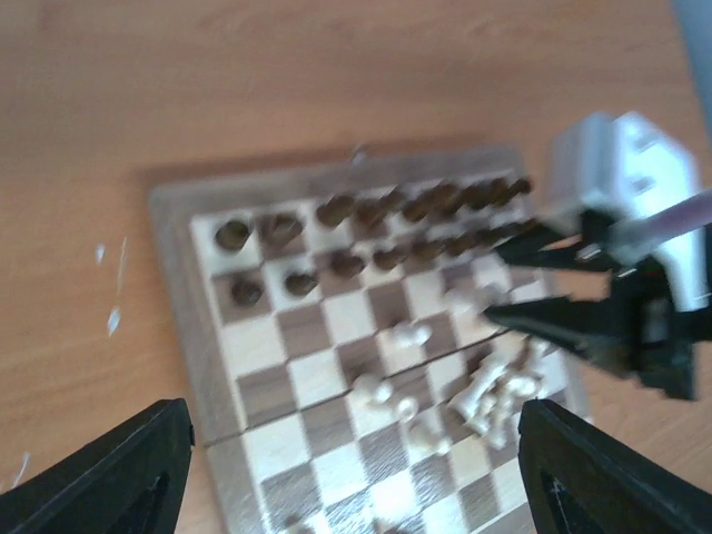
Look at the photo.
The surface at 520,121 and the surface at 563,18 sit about 6.0in from each other.
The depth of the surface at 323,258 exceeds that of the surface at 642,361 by 3.4in.
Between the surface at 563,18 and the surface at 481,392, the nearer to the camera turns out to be the surface at 481,392.
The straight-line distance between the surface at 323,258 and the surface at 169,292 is 3.6in.
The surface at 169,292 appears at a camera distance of 9.2in.
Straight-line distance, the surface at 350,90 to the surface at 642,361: 10.2in.
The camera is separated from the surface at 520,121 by 15.9in.
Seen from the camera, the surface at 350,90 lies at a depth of 13.0in.
